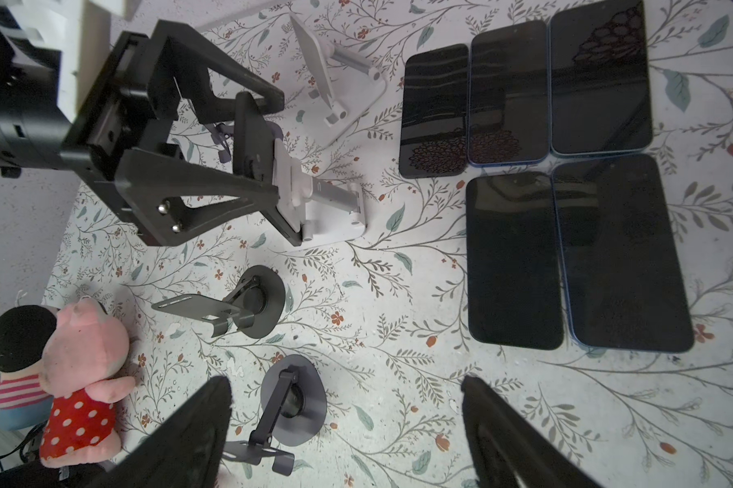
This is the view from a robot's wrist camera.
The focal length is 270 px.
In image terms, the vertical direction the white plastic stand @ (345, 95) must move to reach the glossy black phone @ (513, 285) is down.
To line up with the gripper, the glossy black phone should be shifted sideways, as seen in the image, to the left.
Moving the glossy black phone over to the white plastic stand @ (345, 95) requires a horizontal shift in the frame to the left.
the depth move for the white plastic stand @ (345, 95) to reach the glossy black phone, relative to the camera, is closer
